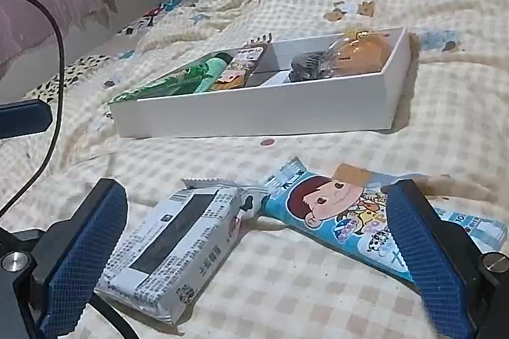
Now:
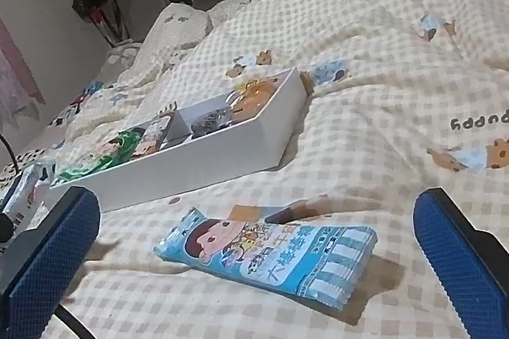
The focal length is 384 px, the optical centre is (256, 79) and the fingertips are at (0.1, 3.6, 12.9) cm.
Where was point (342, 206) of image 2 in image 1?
[461, 191]
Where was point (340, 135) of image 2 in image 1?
[457, 112]
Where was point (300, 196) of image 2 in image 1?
[415, 169]
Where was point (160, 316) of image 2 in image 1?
[253, 281]
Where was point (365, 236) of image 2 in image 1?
[499, 232]
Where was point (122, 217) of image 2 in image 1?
[205, 149]
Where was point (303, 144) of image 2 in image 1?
[417, 111]
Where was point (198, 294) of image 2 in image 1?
[302, 263]
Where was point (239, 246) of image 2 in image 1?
[357, 216]
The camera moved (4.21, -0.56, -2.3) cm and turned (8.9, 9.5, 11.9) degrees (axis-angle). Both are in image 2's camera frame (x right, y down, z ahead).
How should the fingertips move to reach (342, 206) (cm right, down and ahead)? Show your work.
Same point in image 1: (461, 191)
Lens distortion: too large to triangulate
Depth by eye ≈ 20.4 cm
Right of the camera ≈ 4.9 cm
Down from the camera ≈ 7.1 cm
From the fingertips = (right, down, depth) - fingertips = (4.9, 7.1, 20.4) - (0.1, 3.6, 12.9) = (4.8, 3.5, 7.5) cm
Is that point where the fingertips would close? no
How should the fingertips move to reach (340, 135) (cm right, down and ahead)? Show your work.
Same point in image 1: (457, 112)
Lens distortion: too large to triangulate
Depth by eye ≈ 28.0 cm
Right of the camera ≈ 6.3 cm
Down from the camera ≈ 4.2 cm
From the fingertips = (right, down, depth) - fingertips = (6.3, 4.2, 28.0) - (0.1, 3.6, 12.9) = (6.2, 0.6, 15.1) cm
Is that point where the fingertips would close? no
